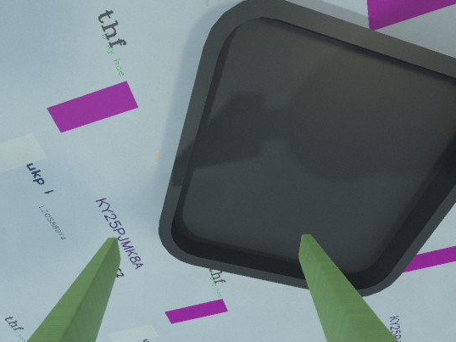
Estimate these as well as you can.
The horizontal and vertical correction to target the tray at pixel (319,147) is 5.9 centimetres right and 1.9 centimetres up.
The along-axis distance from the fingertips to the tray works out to 5.5 centimetres.
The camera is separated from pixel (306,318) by 22.0 centimetres.
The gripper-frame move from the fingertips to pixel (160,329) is 3.8 centimetres left, 13.4 centimetres down and 6.1 centimetres forward.
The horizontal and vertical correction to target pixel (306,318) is 7.2 centimetres right and 12.2 centimetres down.
